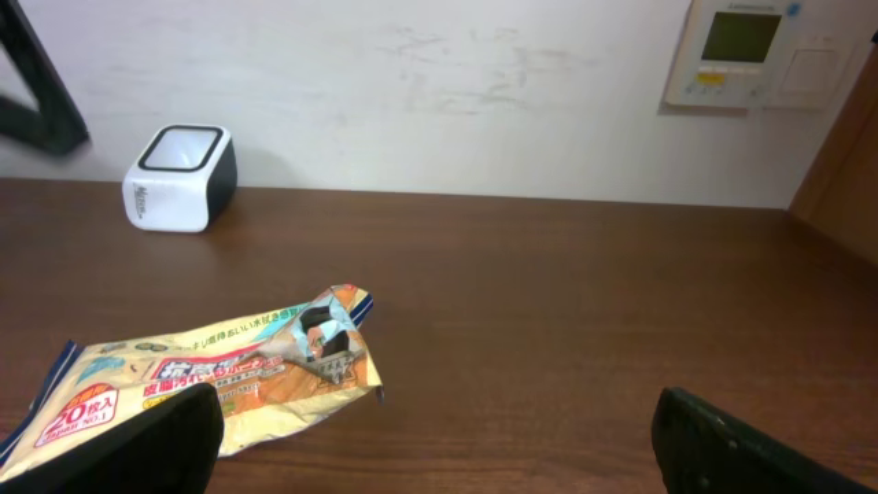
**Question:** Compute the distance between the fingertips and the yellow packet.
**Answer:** approx. 0.196 meters

